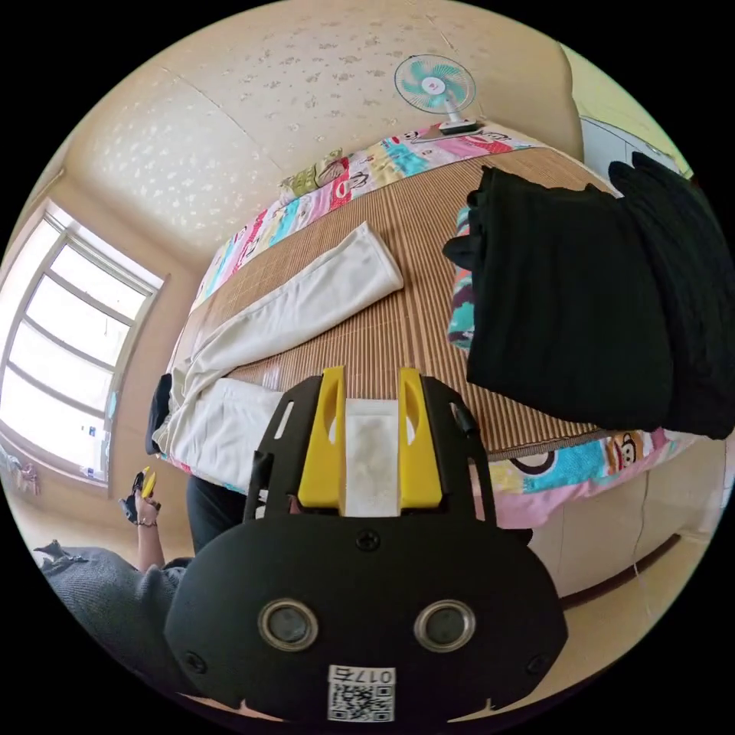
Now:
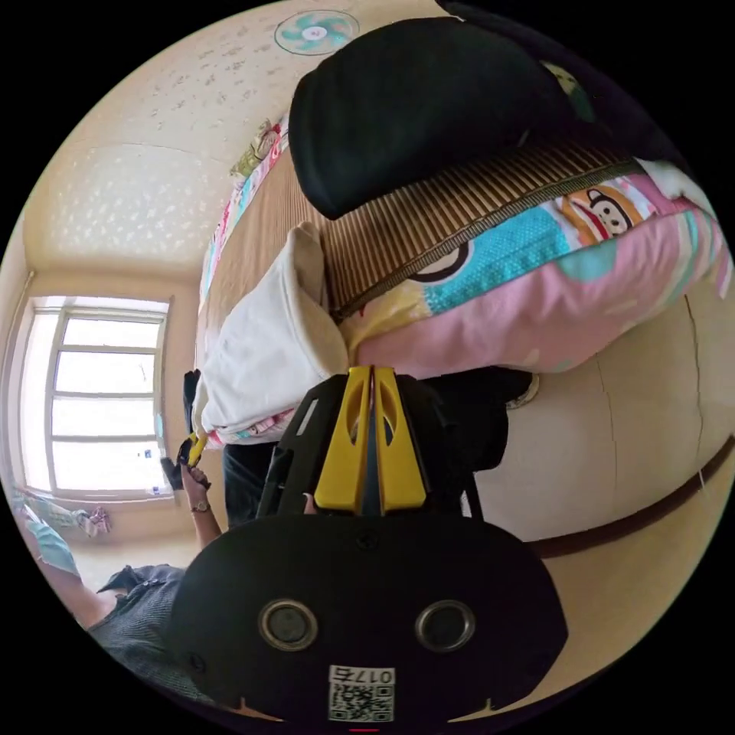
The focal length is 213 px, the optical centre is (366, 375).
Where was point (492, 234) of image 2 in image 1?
[571, 451]
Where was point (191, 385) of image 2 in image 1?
[164, 390]
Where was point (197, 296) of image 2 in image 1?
[195, 289]
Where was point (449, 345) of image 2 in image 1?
[518, 510]
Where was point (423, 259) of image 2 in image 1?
[524, 450]
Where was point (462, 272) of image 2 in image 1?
[547, 474]
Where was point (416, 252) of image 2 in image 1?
[520, 440]
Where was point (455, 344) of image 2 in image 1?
[522, 510]
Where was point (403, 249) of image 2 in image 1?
[509, 431]
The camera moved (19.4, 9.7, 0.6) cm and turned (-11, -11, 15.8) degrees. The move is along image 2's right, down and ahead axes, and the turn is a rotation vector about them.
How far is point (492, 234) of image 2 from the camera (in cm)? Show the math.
Match in image 1: (571, 451)
Lens distortion: too large to triangulate
Estimated depth ≈ 12.9 cm
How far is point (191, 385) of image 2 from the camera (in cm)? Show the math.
Match in image 1: (164, 390)
Lens distortion: too large to triangulate
Estimated depth ≈ 91.6 cm
